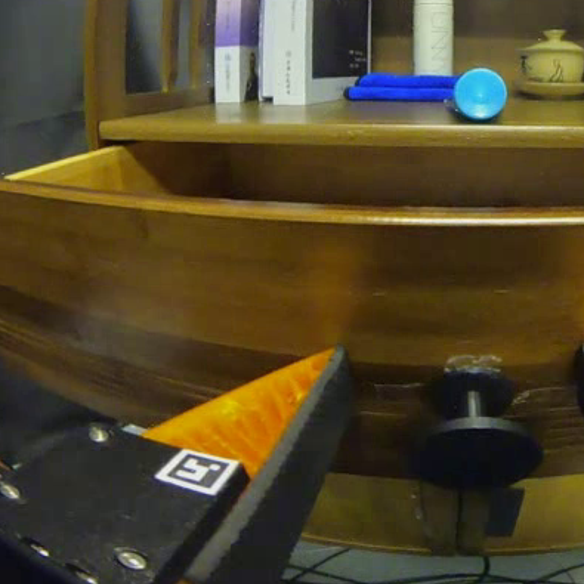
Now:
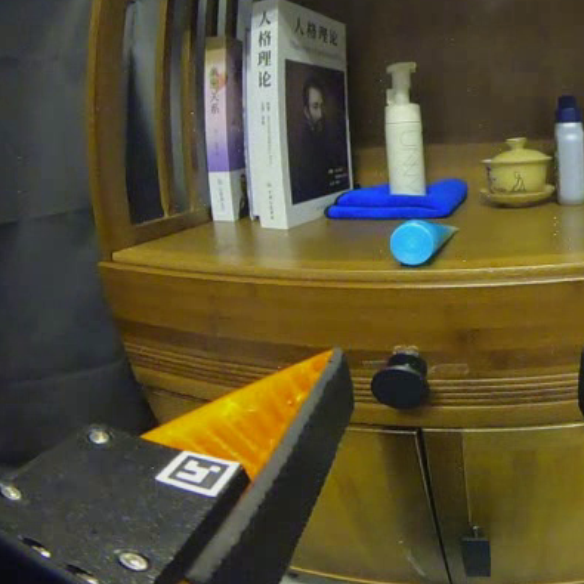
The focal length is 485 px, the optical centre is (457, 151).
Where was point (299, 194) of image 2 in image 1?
[319, 69]
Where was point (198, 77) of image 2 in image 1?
out of view
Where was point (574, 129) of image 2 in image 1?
out of view
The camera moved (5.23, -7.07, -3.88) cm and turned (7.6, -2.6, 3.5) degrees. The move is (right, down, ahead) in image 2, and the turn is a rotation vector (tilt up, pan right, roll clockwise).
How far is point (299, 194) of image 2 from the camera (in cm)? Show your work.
Match in image 1: (319, 69)
Lens distortion: too large to triangulate
Depth by eye ~ 49.3 cm
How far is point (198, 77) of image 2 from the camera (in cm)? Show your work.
Match in image 1: out of view, so can't triangulate
Depth by eye ~ 49.8 cm
